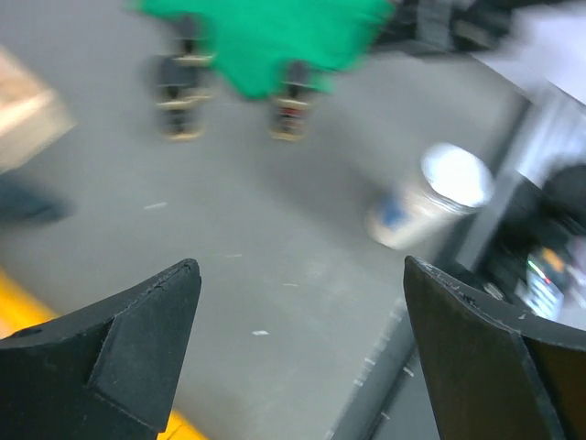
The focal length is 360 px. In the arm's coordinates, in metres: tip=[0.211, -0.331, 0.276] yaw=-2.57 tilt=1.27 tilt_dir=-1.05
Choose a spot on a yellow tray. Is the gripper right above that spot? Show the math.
Yellow tray: pixel (21, 311)
Where the gripper would land: (259, 330)
Error right in the picture ≈ -0.219 m
Error up in the picture ≈ 0.007 m
Picture right, in the arm's axes = (cos(yaw), sin(yaw)) = (cos(-2.57), sin(-2.57)) = (-0.841, -0.541)
Picture up, in the arm's axes = (-sin(yaw), cos(yaw)) = (0.541, -0.841)
Move = error right × picture right + error up × picture up = -0.219 × (-0.841, -0.541) + 0.007 × (0.541, -0.841) = (0.188, 0.113) m
Target = tip + move = (0.211, -0.331) + (0.188, 0.113) = (0.399, -0.218) m
Length of the move = √(0.188² + 0.113²) = 0.219 m
Lined up (within 0.02 m)? 0.219 ≥ 0.02, so no
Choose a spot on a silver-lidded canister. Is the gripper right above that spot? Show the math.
Silver-lidded canister: pixel (450, 187)
Where the gripper would land: (259, 330)
Error right in the picture ≈ 0.152 m
Error up in the picture ≈ 0.109 m
Picture right, in the arm's axes = (cos(yaw), sin(yaw)) = (cos(-2.57), sin(-2.57)) = (-0.841, -0.541)
Picture up, in the arm's axes = (-sin(yaw), cos(yaw)) = (0.541, -0.841)
Move = error right × picture right + error up × picture up = 0.152 × (-0.841, -0.541) + 0.109 × (0.541, -0.841) = (-0.069, -0.174) m
Target = tip + move = (0.211, -0.331) + (-0.069, -0.174) = (0.142, -0.505) m
Length of the move = √((-0.069)² + (-0.174)²) = 0.187 m
Lined up (within 0.02 m)? 0.187 ≥ 0.02, so no
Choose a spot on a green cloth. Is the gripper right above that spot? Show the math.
Green cloth: pixel (261, 34)
Where the gripper would land: (259, 330)
Error right in the picture ≈ -0.019 m
Error up in the picture ≈ 0.389 m
Picture right, in the arm's axes = (cos(yaw), sin(yaw)) = (cos(-2.57), sin(-2.57)) = (-0.841, -0.541)
Picture up, in the arm's axes = (-sin(yaw), cos(yaw)) = (0.541, -0.841)
Move = error right × picture right + error up × picture up = -0.019 × (-0.841, -0.541) + 0.389 × (0.541, -0.841) = (0.226, -0.317) m
Target = tip + move = (0.211, -0.331) + (0.226, -0.317) = (0.437, -0.648) m
Length of the move = √(0.226² + (-0.317)²) = 0.389 m
Lined up (within 0.02 m)? 0.389 ≥ 0.02, so no
